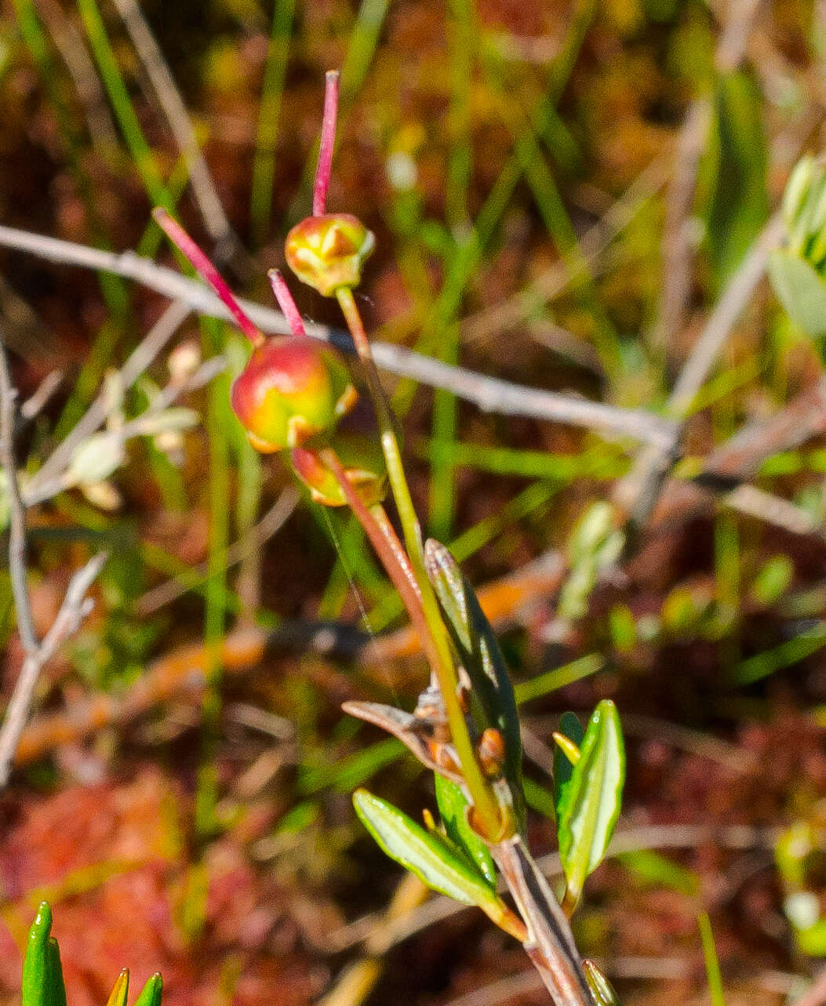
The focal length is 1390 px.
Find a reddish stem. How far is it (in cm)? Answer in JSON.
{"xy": [383, 554], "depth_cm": 6.6}
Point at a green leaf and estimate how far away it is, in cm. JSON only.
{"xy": [479, 662], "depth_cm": 7.9}
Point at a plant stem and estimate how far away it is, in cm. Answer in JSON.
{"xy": [420, 576], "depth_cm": 6.8}
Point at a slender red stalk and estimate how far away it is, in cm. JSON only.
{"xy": [326, 143], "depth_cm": 6.8}
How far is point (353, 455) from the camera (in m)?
0.07
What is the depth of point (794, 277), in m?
0.11
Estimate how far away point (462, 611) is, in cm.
7.9
